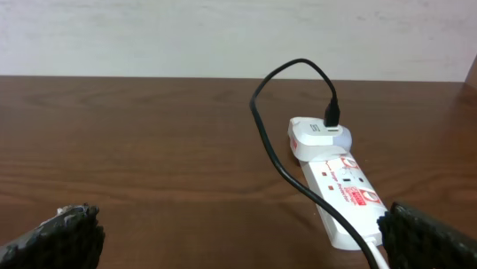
1. What forward distance along the gripper's pointing direction separates the fingertips from the white adapter at (x=321, y=143)?
Approx. 22.4 centimetres.
2. How far left or right of the fingertips is the white adapter at (x=321, y=143)?
Right by 9.8 centimetres.
